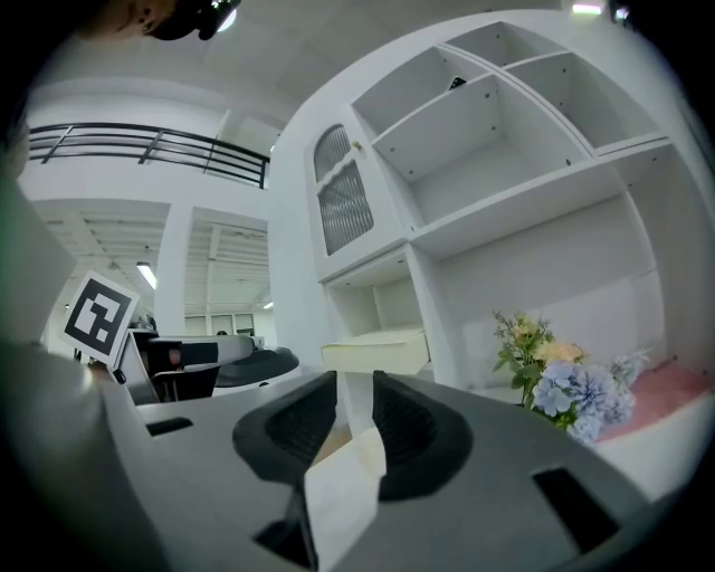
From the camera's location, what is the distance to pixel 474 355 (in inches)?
16.80

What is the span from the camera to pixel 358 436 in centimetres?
40.5

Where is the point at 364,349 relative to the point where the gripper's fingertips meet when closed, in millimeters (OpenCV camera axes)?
(22, 61, 203)

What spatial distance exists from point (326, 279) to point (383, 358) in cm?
28.4

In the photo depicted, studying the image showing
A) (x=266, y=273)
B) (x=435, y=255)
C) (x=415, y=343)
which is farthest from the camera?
(x=266, y=273)

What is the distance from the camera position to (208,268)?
2.26m

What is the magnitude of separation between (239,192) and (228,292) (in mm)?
2971

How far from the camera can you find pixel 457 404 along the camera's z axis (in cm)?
6.0

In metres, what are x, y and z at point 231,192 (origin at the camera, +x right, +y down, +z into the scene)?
(-1.267, -0.978, 1.342)

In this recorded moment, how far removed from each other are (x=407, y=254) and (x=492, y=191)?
37.6 cm

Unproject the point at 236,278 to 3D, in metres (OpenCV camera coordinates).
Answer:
(-2.487, -0.215, 3.049)

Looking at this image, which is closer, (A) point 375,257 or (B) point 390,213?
(B) point 390,213

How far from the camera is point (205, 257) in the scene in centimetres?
201.6

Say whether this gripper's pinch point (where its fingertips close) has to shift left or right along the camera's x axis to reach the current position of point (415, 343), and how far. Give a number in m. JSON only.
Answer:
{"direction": "right", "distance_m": 0.107}

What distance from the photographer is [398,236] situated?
32.5cm

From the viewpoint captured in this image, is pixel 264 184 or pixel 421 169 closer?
pixel 421 169

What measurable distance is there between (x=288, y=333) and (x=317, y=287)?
0.53 metres

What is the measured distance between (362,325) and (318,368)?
0.57 metres

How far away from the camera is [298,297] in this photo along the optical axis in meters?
1.09

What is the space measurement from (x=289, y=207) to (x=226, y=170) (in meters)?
1.32

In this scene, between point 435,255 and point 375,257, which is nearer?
point 375,257

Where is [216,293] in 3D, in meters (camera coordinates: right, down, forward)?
(-3.324, 0.096, 3.314)

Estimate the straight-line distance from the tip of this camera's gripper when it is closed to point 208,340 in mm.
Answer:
125

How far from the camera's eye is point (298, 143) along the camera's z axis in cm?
123.0

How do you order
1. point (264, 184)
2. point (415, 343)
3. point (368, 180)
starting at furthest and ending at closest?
point (264, 184) > point (368, 180) > point (415, 343)

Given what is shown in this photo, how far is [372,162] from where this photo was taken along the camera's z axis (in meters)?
0.37

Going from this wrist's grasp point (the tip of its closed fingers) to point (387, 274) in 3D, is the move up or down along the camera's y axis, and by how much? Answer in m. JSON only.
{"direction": "up", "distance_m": 0.097}
